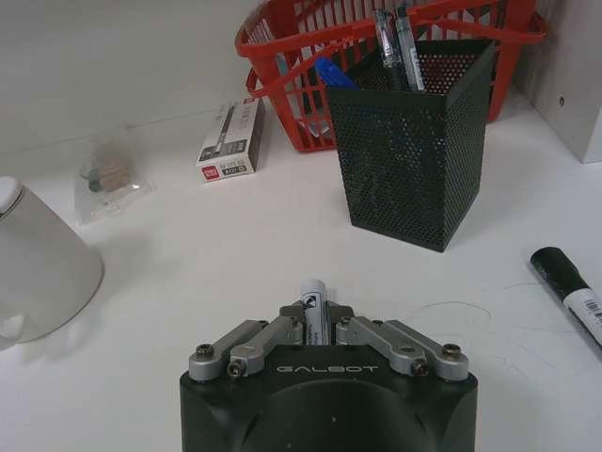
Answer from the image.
> Report the depth difference of the red basket at pixel (292,67) with respect to the white mug at pixel (37,264). [inches]
Around 1.7 inches.
> i need the depth for the tabletop at pixel (217,282)
[inches]
Around 10.7 inches.
> Please tell me the depth of point (42,95) as seen from the camera. [inches]
Around 20.7 inches.
> Along the viewing direction, how far away is point (233,89)? [inches]
Around 19.5 inches.
> What depth would a depth sensor at the camera report for point (483,397)? [inches]
Around 6.9 inches.
> Can you tell how far the small flat box at pixel (229,139) is from the camera? [inches]
Around 15.3 inches.
> Does the camera see point (470,136) at a greater distance than point (504,192)? Reply YES or NO.
NO.
> How far does the tabletop at pixel (217,282) sit from point (504,192)? [inches]
Around 8.7 inches.
